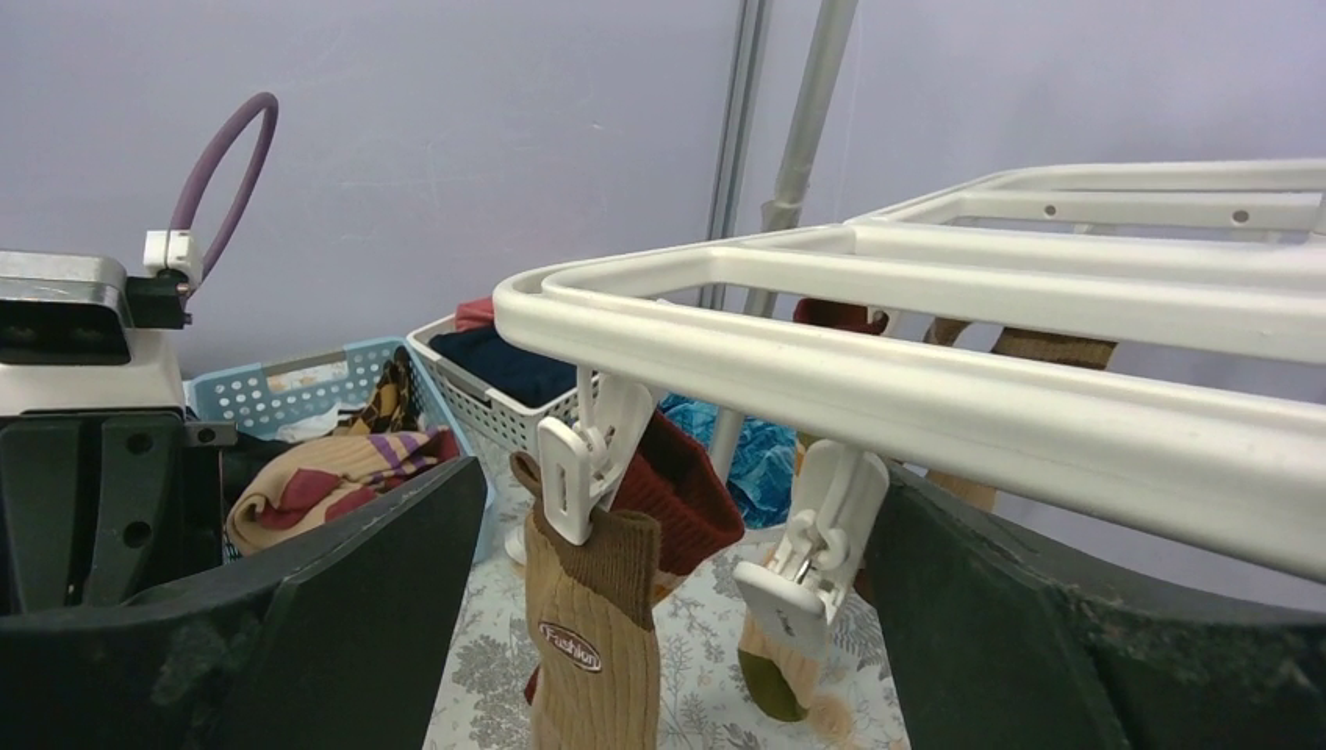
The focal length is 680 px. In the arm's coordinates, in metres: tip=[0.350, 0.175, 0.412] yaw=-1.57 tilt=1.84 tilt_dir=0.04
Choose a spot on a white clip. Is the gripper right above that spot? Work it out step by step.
White clip: pixel (587, 452)
Going straight down, the gripper lands at: (665, 465)
Offset right in the picture ≈ -0.018 m
Offset up in the picture ≈ 0.014 m
Picture right, in the arm's axes = (cos(yaw), sin(yaw)) = (cos(-1.57), sin(-1.57)) = (0.001, -1.000)
Picture up, in the arm's axes = (-sin(yaw), cos(yaw)) = (1.000, 0.001)
Move = offset right × picture right + offset up × picture up = -0.018 × (0.001, -1.000) + 0.014 × (1.000, 0.001) = (0.014, 0.018) m
Target = tip + move = (0.350, 0.175) + (0.014, 0.018) = (0.364, 0.193) m
Distance to move = √(0.014² + 0.018²) = 0.023 m
Lined up (within 0.02 m)? 0.023 ≥ 0.02, so no
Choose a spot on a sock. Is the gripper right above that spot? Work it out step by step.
Sock: pixel (591, 578)
Going straight down, the gripper lands at: (665, 465)
Offset right in the picture ≈ -0.015 m
Offset up in the picture ≈ 0.013 m (as if seen from straight overhead; perspective puts the point's pixel below the landing spot)
Picture right, in the arm's axes = (cos(yaw), sin(yaw)) = (cos(-1.57), sin(-1.57)) = (0.001, -1.000)
Picture up, in the arm's axes = (-sin(yaw), cos(yaw)) = (1.000, 0.001)
Move = offset right × picture right + offset up × picture up = -0.015 × (0.001, -1.000) + 0.013 × (1.000, 0.001) = (0.013, 0.015) m
Target = tip + move = (0.350, 0.175) + (0.013, 0.015) = (0.363, 0.190) m
Distance to move = √(0.013² + 0.015²) = 0.01985 m
Lined up (within 0.02 m)? 0.01985 < 0.02, so yes
